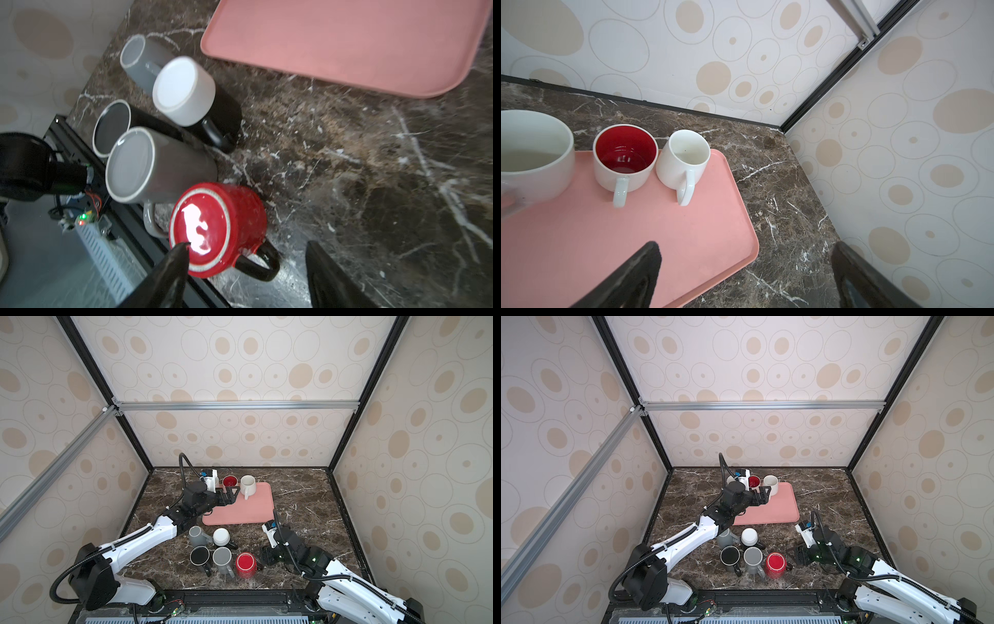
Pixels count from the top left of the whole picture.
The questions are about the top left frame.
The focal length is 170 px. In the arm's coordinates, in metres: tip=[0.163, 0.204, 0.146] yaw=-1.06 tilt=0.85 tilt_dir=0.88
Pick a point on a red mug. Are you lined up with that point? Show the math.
Red mug: pixel (213, 229)
Going straight down, the gripper lands at: (286, 228)
Error right in the image ~ -0.051 m
Error up in the image ~ 0.005 m
Image right, in the arm's axes = (cos(yaw), sin(yaw)) = (cos(-1.06), sin(-1.06)) = (0.489, -0.872)
Image up, in the arm's axes = (-sin(yaw), cos(yaw)) = (0.872, 0.489)
Move = error right * image right + error up * image up = -0.051 * (0.489, -0.872) + 0.005 * (0.872, 0.489) = (-0.021, 0.047) m
Goal = tip + move = (0.163, 0.204) + (-0.021, 0.047) = (0.142, 0.251) m
Distance to move = sqrt((-0.021)**2 + 0.047**2) = 0.051 m
Lined up (within 0.02 m)? 0.051 >= 0.02, so no
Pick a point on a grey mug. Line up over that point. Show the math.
Grey mug: pixel (149, 164)
Going straight down, the gripper lands at: (286, 228)
Error right in the image ~ -0.110 m
Error up in the image ~ 0.061 m
Image right, in the arm's axes = (cos(yaw), sin(yaw)) = (cos(-1.06), sin(-1.06)) = (0.489, -0.872)
Image up, in the arm's axes = (-sin(yaw), cos(yaw)) = (0.872, 0.489)
Move = error right * image right + error up * image up = -0.110 * (0.489, -0.872) + 0.061 * (0.872, 0.489) = (-0.001, 0.126) m
Goal = tip + move = (0.163, 0.204) + (-0.001, 0.126) = (0.162, 0.330) m
Distance to move = sqrt((-0.001)**2 + 0.126**2) = 0.126 m
Already lined up (within 0.02 m)? 0.126 >= 0.02, so no
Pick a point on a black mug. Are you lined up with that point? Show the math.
Black mug: pixel (112, 127)
Going straight down, the gripper lands at: (286, 228)
Error right in the image ~ -0.217 m
Error up in the image ~ 0.125 m
Image right, in the arm's axes = (cos(yaw), sin(yaw)) = (cos(-1.06), sin(-1.06)) = (0.489, -0.872)
Image up, in the arm's axes = (-sin(yaw), cos(yaw)) = (0.872, 0.489)
Move = error right * image right + error up * image up = -0.217 * (0.489, -0.872) + 0.125 * (0.872, 0.489) = (0.003, 0.250) m
Goal = tip + move = (0.163, 0.204) + (0.003, 0.250) = (0.166, 0.454) m
Distance to move = sqrt(0.003**2 + 0.250**2) = 0.250 m
Lined up (within 0.02 m)? 0.250 >= 0.02, so no
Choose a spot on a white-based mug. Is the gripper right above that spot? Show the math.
White-based mug: pixel (184, 90)
Going straight down, the gripper lands at: (286, 228)
Error right in the image ~ -0.085 m
Error up in the image ~ 0.141 m
Image right, in the arm's axes = (cos(yaw), sin(yaw)) = (cos(-1.06), sin(-1.06)) = (0.489, -0.872)
Image up, in the arm's axes = (-sin(yaw), cos(yaw)) = (0.872, 0.489)
Move = error right * image right + error up * image up = -0.085 * (0.489, -0.872) + 0.141 * (0.872, 0.489) = (0.081, 0.143) m
Goal = tip + move = (0.163, 0.204) + (0.081, 0.143) = (0.244, 0.347) m
Distance to move = sqrt(0.081**2 + 0.143**2) = 0.164 m
Lined up (within 0.02 m)? 0.164 >= 0.02, so no
